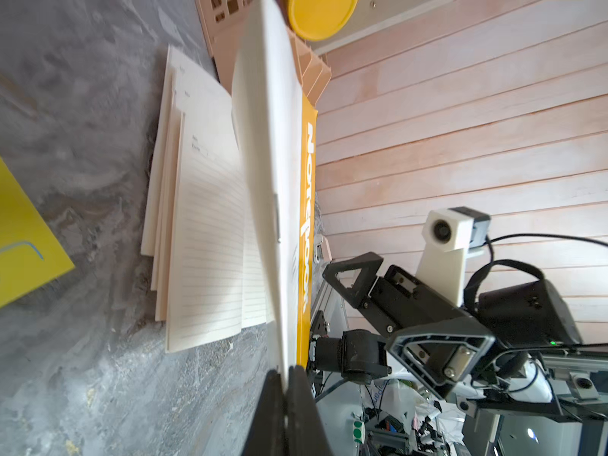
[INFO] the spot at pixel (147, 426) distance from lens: 199 mm
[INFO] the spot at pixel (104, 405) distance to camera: 172 mm
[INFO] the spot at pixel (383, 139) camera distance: 664 mm
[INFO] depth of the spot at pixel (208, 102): 285 mm
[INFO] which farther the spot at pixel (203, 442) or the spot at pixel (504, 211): the spot at pixel (504, 211)
